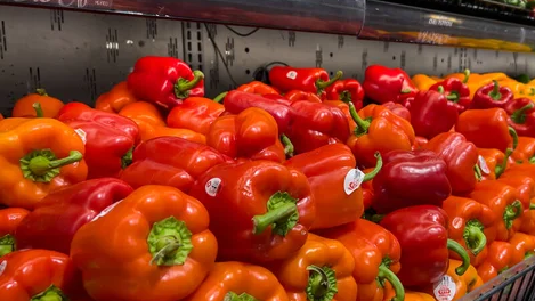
Hey, how wide's the red bell pepper located at (257,209)? (in millimeters) 86 mm
Depth reading at the red bell pepper located at (257,209)? (in millimeters) 558 mm
